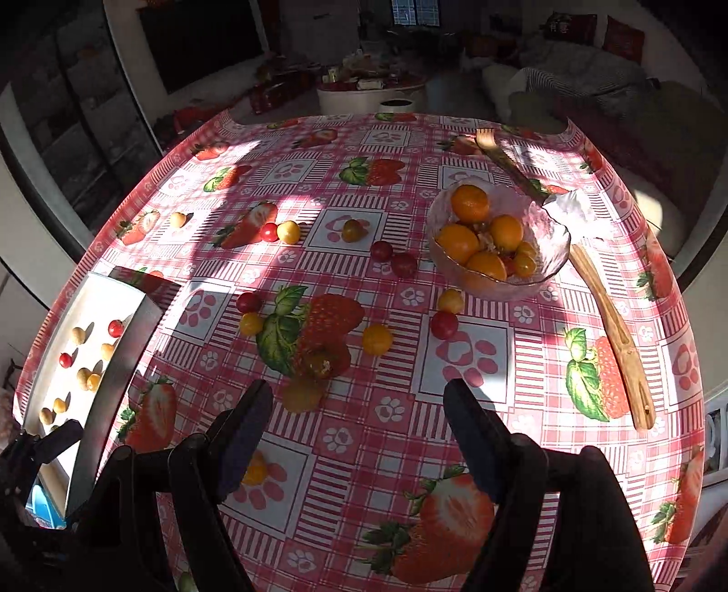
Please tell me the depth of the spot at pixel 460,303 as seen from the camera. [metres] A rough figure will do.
Approx. 0.20 m.
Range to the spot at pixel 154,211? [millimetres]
Approx. 381 mm.
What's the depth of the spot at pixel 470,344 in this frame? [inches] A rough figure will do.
Approx. 8 in.
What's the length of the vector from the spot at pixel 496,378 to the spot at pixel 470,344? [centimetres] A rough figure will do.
Approx. 3 cm.
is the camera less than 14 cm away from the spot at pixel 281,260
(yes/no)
No.
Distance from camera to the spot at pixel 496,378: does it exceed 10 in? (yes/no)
No.
